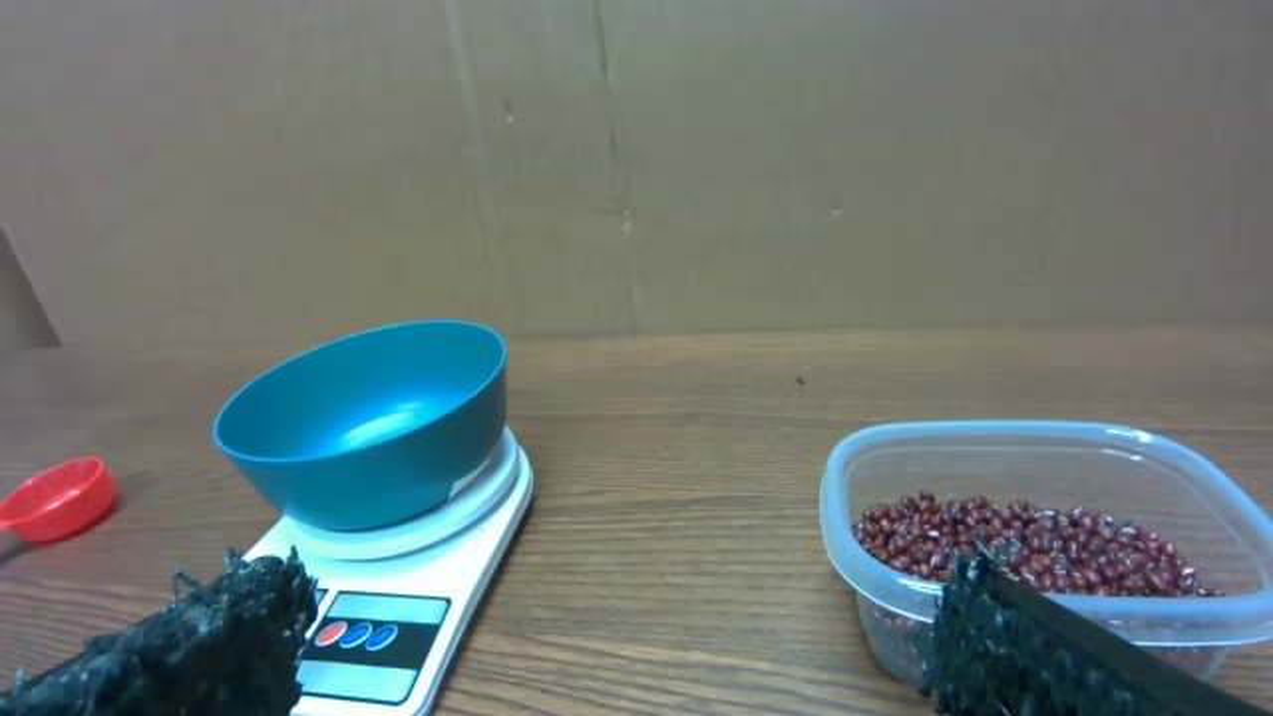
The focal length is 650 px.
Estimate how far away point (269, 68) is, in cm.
62.9
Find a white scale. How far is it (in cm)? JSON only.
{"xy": [404, 575], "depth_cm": 34.1}
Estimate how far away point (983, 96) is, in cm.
49.8
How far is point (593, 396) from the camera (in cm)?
54.4
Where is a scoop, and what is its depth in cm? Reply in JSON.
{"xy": [54, 506], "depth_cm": 44.4}
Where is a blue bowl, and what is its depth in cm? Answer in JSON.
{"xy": [378, 416], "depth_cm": 45.3}
